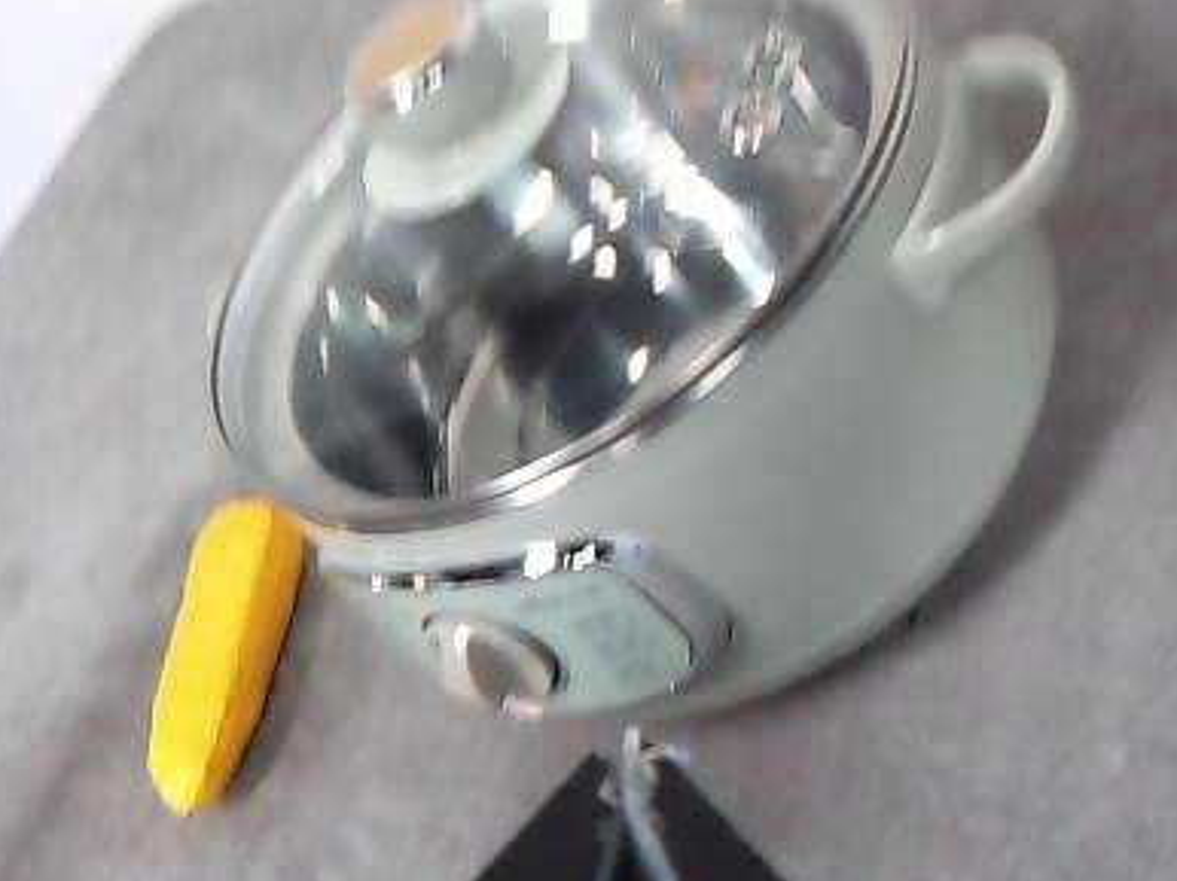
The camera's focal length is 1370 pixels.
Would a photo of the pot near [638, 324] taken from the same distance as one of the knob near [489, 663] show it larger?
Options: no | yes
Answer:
yes
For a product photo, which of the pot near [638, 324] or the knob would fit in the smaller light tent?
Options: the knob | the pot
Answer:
the knob
